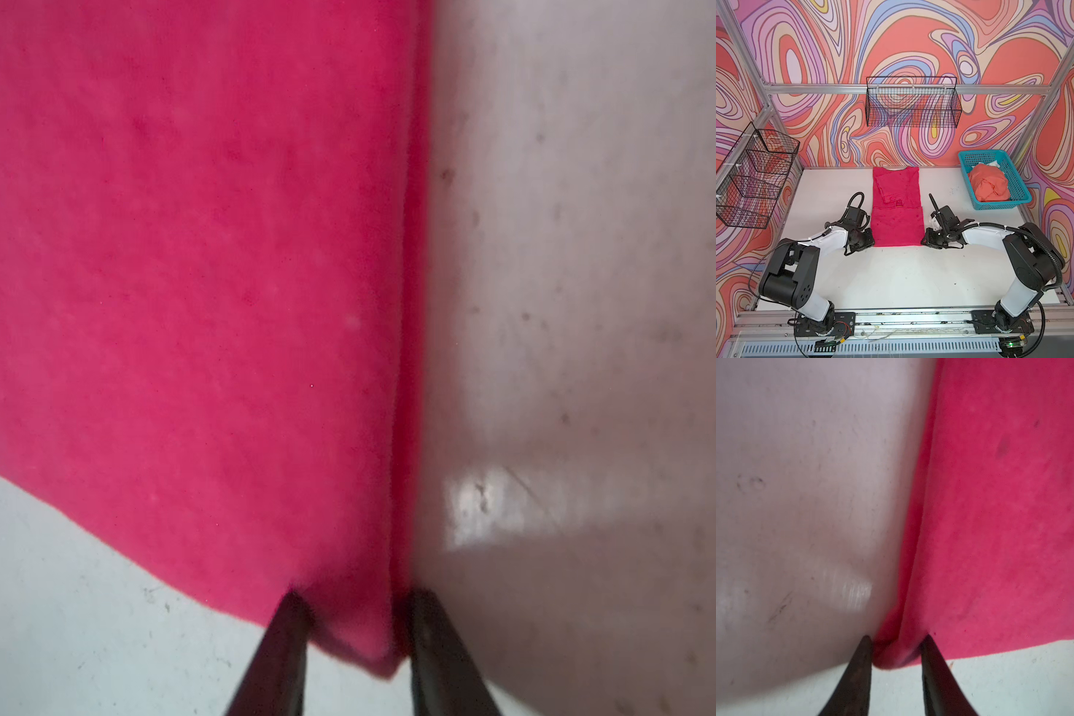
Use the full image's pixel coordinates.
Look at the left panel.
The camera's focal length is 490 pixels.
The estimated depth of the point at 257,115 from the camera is 7 cm.
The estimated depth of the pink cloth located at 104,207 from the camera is 9 cm.
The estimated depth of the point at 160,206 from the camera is 8 cm.
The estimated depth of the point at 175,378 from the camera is 10 cm.
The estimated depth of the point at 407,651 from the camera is 10 cm.
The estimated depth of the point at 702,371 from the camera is 6 cm.
